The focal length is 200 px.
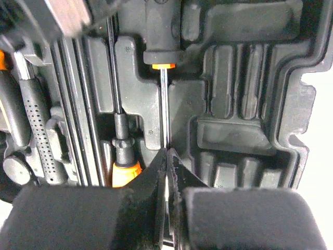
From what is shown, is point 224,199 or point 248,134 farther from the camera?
point 248,134

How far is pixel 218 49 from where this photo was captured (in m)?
0.111

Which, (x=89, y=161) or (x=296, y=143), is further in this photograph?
(x=89, y=161)

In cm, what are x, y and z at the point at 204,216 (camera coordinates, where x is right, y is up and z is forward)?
(0.6, -1.4, 3.1)

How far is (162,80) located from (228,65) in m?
0.040

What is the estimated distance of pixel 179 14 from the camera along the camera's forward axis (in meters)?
0.111

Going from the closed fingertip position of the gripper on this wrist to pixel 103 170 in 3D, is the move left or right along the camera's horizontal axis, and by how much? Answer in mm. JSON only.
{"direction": "left", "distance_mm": 53}

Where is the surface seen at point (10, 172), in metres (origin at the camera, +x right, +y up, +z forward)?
(-0.176, -0.050, 0.224)

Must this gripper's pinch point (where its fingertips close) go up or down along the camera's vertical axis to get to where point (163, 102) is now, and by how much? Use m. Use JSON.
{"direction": "up", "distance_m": 0.035}

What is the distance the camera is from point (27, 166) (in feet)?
0.714

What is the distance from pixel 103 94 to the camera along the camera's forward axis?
0.145 m

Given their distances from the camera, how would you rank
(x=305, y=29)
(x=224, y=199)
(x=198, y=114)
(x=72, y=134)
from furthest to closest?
(x=72, y=134) > (x=198, y=114) > (x=305, y=29) > (x=224, y=199)

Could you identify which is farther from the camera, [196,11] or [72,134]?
[72,134]

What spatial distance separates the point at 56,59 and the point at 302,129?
160 mm

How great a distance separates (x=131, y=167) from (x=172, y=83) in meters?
0.074

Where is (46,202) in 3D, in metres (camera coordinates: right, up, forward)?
(-0.020, -0.012, 0.033)

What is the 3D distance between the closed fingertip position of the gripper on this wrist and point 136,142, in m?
0.028

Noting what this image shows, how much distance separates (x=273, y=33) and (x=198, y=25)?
41mm

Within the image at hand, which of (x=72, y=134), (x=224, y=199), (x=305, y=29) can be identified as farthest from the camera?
(x=72, y=134)

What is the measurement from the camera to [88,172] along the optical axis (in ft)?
0.568

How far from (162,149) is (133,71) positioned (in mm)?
54

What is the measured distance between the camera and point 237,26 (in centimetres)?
11.2

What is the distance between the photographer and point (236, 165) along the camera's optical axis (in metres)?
0.139

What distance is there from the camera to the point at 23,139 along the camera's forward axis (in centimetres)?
19.0

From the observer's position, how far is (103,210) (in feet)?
0.105

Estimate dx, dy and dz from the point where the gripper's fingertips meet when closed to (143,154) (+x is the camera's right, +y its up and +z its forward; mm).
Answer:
(-19, -3, 14)

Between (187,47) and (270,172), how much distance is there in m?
0.095
